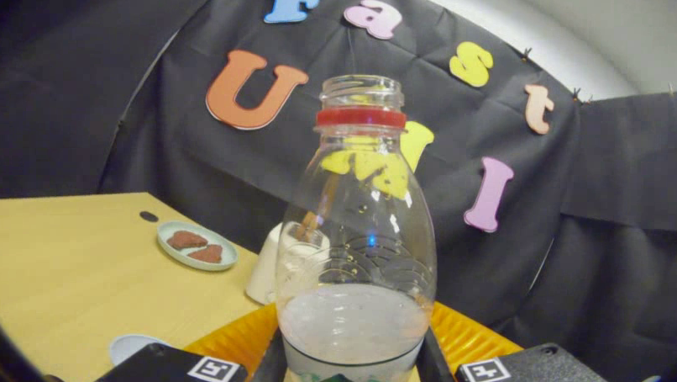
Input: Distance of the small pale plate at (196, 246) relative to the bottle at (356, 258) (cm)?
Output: 63.2 cm
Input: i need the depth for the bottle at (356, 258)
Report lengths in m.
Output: 0.081 m
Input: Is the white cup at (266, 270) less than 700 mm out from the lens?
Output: Yes
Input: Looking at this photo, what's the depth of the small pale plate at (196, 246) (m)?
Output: 0.593 m
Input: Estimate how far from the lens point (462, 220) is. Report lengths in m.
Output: 0.892 m
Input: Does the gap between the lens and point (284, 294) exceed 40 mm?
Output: Yes
